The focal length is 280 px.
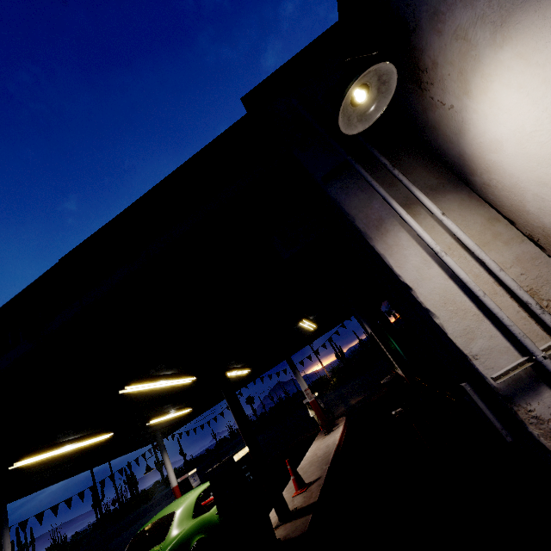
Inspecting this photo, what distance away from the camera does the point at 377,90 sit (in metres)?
1.92

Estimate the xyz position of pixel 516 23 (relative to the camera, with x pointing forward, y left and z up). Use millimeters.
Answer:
(1312, -1146, 1199)

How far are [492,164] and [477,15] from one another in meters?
0.90

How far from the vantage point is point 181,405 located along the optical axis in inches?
498

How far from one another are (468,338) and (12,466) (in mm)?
10070

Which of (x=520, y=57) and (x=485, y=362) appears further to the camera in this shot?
(x=485, y=362)

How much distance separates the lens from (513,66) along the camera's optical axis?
1.44 meters

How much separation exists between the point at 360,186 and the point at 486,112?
3.36 feet

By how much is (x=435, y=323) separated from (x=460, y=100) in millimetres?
1580

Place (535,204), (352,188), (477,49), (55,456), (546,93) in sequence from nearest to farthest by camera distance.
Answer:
(546,93)
(477,49)
(535,204)
(352,188)
(55,456)

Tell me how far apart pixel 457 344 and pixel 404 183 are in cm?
135

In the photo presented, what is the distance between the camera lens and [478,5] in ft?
4.61

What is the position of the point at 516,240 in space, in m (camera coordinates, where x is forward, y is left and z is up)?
(2.08, -1.83, 0.26)

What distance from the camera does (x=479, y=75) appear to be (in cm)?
162

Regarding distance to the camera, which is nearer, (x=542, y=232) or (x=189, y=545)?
(x=542, y=232)

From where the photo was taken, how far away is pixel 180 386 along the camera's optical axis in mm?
9633

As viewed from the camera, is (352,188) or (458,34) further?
(352,188)

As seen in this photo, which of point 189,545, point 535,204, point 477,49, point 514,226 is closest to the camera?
point 477,49

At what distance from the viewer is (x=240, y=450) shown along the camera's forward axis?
16.6ft

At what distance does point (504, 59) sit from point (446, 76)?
418 millimetres

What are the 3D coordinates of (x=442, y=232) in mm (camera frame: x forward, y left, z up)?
(2258, -1372, 356)

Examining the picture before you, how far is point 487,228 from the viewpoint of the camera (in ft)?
7.10

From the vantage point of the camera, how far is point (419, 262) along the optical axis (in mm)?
2254
